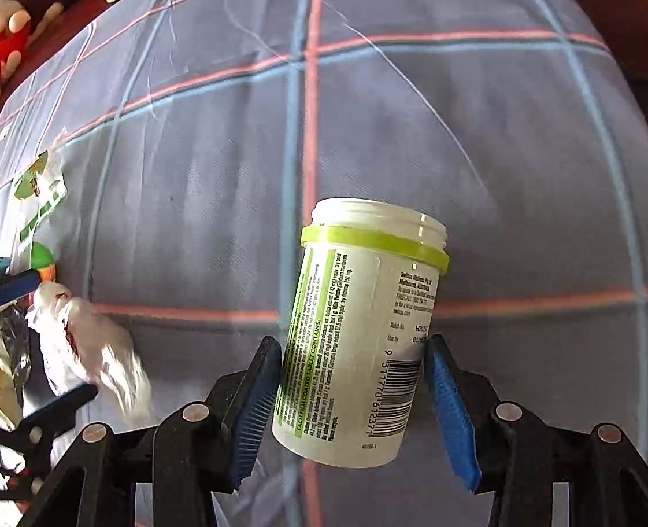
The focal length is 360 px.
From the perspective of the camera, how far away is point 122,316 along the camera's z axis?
20.1 cm

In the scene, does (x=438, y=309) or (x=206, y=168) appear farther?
(x=206, y=168)

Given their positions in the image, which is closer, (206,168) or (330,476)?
(330,476)

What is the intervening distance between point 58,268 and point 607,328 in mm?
367

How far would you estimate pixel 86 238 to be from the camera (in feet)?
0.747

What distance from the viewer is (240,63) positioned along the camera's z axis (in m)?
0.217

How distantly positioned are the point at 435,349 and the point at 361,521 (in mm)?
102

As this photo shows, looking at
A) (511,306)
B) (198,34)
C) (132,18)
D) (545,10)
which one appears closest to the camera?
(511,306)

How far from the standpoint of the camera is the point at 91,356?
16.8 cm

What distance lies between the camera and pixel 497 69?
161 millimetres

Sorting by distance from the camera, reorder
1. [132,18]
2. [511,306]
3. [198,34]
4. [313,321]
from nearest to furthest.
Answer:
1. [313,321]
2. [511,306]
3. [198,34]
4. [132,18]

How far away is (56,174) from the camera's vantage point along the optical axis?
0.734 feet

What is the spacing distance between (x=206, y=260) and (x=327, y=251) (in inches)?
4.15

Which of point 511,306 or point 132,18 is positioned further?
point 132,18

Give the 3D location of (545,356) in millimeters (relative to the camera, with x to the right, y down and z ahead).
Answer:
(95, 41, 129)

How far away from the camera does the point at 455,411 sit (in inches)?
3.16

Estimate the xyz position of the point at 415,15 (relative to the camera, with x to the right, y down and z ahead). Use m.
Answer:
(0.056, -0.161, 0.185)

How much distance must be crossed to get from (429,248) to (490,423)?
5.6cm

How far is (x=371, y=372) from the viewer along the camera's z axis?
10.2cm

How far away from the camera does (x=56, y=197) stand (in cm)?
22.3

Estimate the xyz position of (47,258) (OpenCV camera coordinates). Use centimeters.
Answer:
(-22.4, -0.2, 22.3)

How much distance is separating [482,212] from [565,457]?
115 mm

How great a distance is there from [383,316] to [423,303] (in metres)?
0.015
